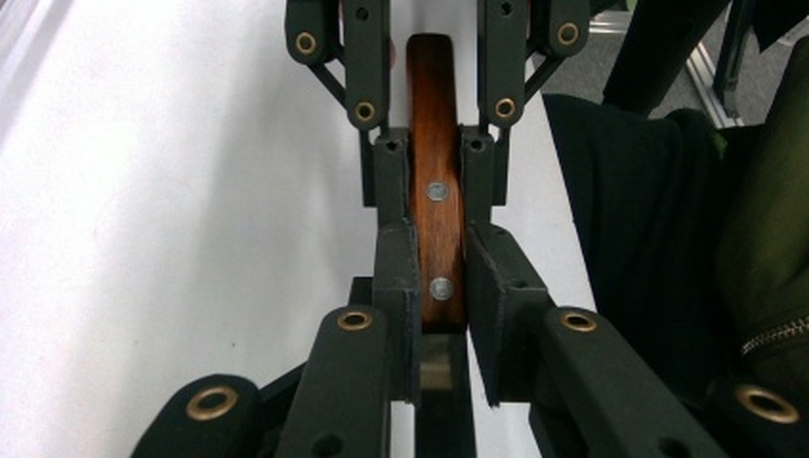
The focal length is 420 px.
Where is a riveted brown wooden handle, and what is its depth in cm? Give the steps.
Location: (435, 224)
Endpoints: (410, 183), (458, 182)
Apparent size = sqrt((458 - 410)^2 + (183 - 182)^2) = 48 px
Real size ≈ 1.2 cm
Distance = focal length * real size / apparent size = 420 * 1.2 / 48 = 10.5 cm
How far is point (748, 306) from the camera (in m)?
0.191
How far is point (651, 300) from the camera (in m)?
0.235
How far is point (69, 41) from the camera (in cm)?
19.9
